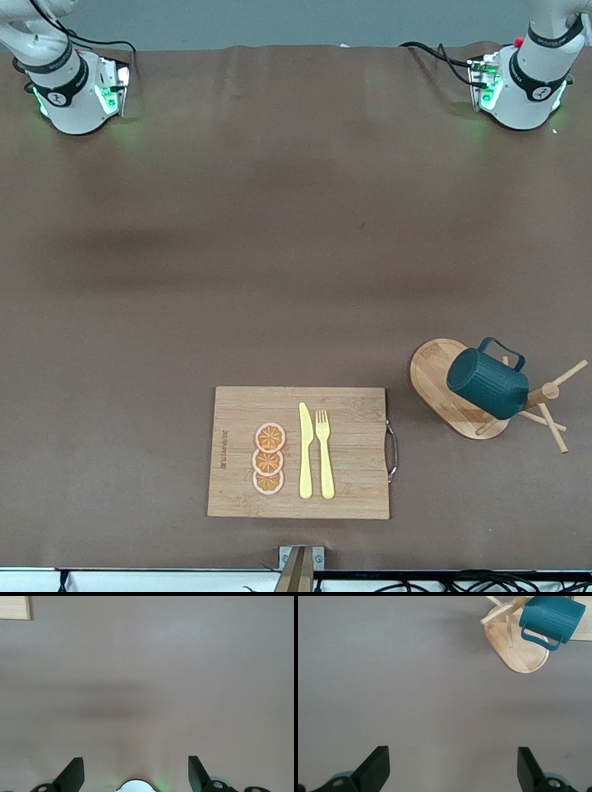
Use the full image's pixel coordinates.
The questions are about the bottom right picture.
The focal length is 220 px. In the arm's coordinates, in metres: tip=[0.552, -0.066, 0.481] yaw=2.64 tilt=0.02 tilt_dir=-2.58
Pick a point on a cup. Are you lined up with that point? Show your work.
Cup: pixel (552, 616)
Where the gripper would land: (462, 686)
Error right in the picture ~ 0.164 m
Error up in the picture ~ 0.149 m
Picture right, in the arm's axes = (cos(yaw), sin(yaw)) = (cos(2.64), sin(2.64)) = (-0.877, 0.481)
Picture up, in the arm's axes = (-sin(yaw), cos(yaw)) = (-0.481, -0.877)
Move = error right * picture right + error up * picture up = 0.164 * (-0.877, 0.481) + 0.149 * (-0.481, -0.877) = (-0.215, -0.052) m
Goal = tip + move = (0.552, -0.066) + (-0.215, -0.052) = (0.337, -0.118) m
Length of the move = sqrt((-0.215)**2 + (-0.052)**2) = 0.221 m
Lined up (within 0.02 m)? 0.221 >= 0.02, so no
